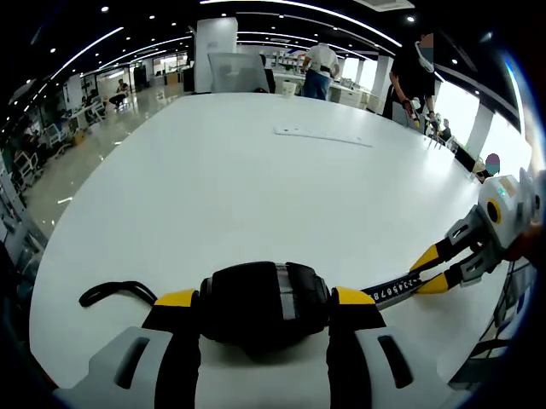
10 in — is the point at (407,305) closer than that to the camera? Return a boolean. true
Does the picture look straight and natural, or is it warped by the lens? Warped, with a strong fisheye effect
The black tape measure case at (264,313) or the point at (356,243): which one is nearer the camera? the black tape measure case at (264,313)
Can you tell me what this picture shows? A gripper holds a rounded black object over a white table while another gripper at the right grasps a numbered strip extending from it, with people and chairs in an office behind.
